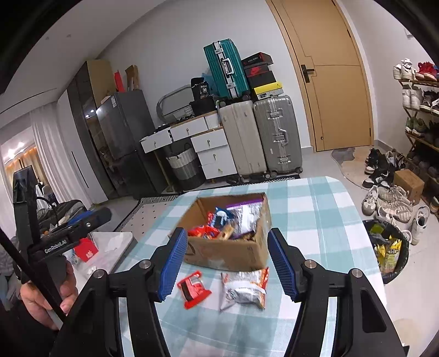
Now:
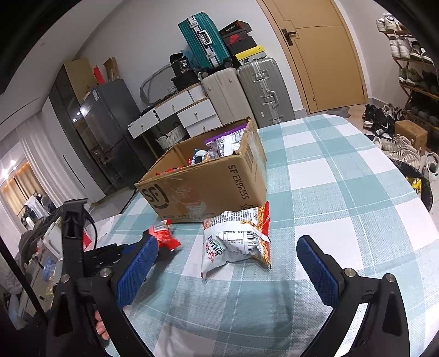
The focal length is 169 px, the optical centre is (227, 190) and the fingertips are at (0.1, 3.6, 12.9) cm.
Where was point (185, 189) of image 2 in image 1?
[212, 250]
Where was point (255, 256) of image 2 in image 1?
[256, 302]
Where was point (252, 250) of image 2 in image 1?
[254, 299]
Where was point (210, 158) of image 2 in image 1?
[231, 227]
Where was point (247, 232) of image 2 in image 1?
[253, 289]
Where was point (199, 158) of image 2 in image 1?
[219, 219]
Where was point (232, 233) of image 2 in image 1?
[244, 289]
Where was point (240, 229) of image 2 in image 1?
[249, 286]
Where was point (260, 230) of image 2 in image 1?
[261, 286]
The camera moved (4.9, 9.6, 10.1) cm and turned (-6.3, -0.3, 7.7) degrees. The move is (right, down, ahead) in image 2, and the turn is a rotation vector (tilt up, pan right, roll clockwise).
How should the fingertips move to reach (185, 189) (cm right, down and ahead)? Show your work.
Match in image 1: (212, 250)
Lens distortion: too large to triangulate
Depth by eye ≈ 25.8 cm
Right of the camera ≈ -6.6 cm
Down from the camera ≈ -0.1 cm
Offset = (right, down, depth) − fingertips = (-6.6, -0.1, 25.8) − (0.1, 3.6, 12.9) = (-6.7, -3.7, 12.9) cm
Between the fingers? no
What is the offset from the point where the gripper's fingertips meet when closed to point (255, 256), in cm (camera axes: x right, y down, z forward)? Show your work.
Match in image 1: (256, 302)
Lens distortion: too large to triangulate
Depth by eye ≈ 18.8 cm
Right of the camera ≈ 3.4 cm
Down from the camera ≈ 7.9 cm
Offset = (right, down, depth) − fingertips = (3.4, 7.9, 18.8) − (0.1, 3.6, 12.9) = (3.3, 4.3, 5.9) cm
Between the fingers? no
